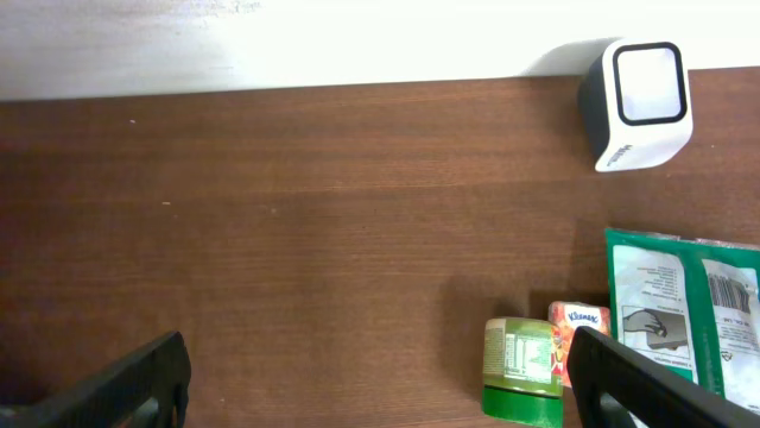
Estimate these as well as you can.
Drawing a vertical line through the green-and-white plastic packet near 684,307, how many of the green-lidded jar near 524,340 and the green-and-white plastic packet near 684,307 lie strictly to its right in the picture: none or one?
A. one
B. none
B

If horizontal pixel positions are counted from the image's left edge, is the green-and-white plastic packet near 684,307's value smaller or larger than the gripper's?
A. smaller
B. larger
B

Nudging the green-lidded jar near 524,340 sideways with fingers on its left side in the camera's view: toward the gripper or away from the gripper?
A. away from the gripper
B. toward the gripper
A

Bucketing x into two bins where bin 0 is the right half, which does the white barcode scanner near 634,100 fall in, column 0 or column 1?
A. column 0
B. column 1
A

